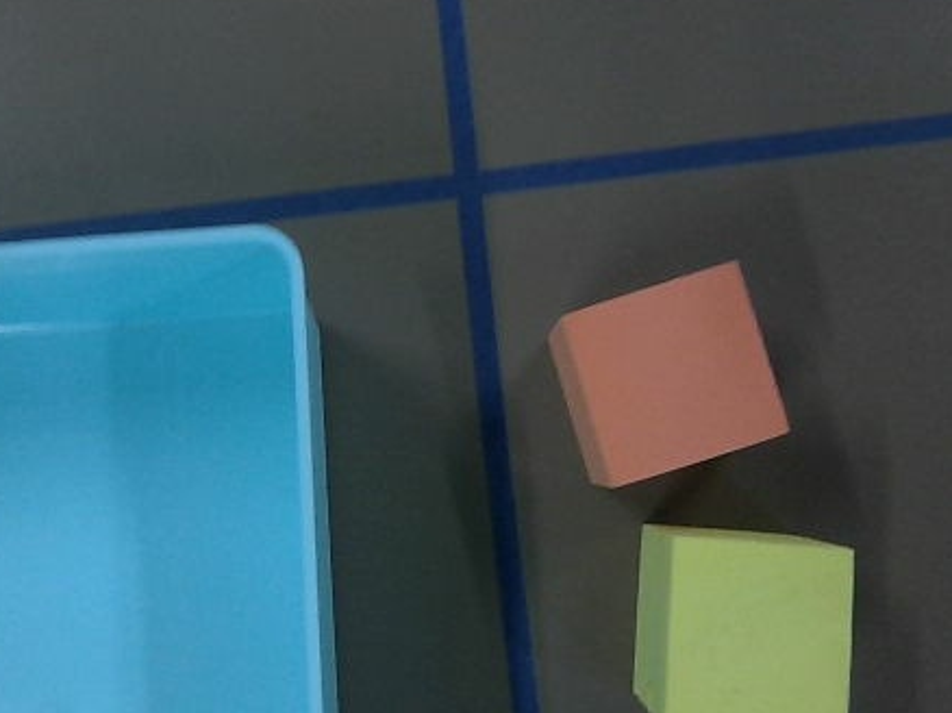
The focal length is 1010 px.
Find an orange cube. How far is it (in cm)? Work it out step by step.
Pixel: (666, 372)
Edges: (639, 292), (692, 462)
Apparent size = √((692 - 639)² + (462 - 292)²) = 178 px
Actual size ≈ 6.0 cm
Distance = focal length · actual size / apparent size = 1010 · 6.0 / 178 = 34.0 cm
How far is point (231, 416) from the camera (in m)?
0.401
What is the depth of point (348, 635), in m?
0.395
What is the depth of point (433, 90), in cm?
41.0
